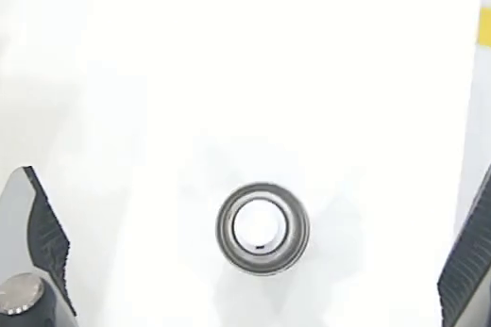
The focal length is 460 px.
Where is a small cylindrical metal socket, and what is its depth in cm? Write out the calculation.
Location: (263, 226)
Opposite edges: (229, 196), (295, 262)
Span in pixels = √((295 − 229)² + (262 − 196)²) = 93 px
True span ≈ 4.2 cm
Distance from the camera = focal length × true span ÷ span in pixels = 460 × 4.2 ÷ 93 = 20.8 cm
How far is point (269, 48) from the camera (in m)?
0.33
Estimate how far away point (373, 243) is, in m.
0.29
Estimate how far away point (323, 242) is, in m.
0.30
